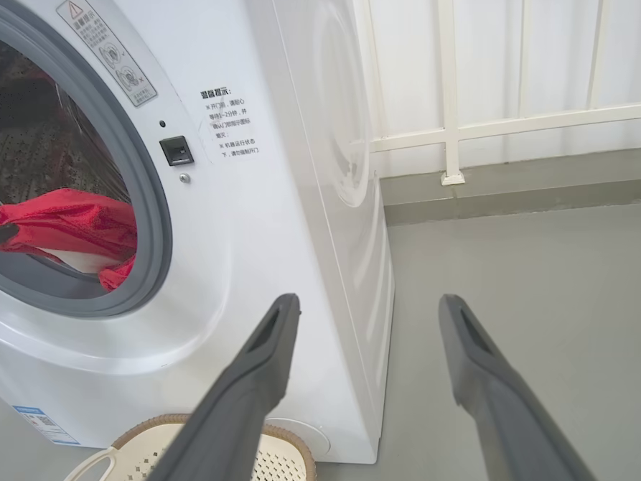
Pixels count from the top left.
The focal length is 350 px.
**Question:** Distance of point <461, 64> from the lens?
**Answer:** approx. 969 mm

**Question:** Does the washing machine at <242, 225> fall at a range of less than 420 mm from the camera? Reply YES or NO.
**Answer:** YES

**Question:** whether point <77, 79> is farther from the viewer than the white railing at <545, 118>
Reply YES or NO.
**Answer:** NO

**Question:** Give me the depth of point <52, 120>.
**Answer:** approx. 668 mm

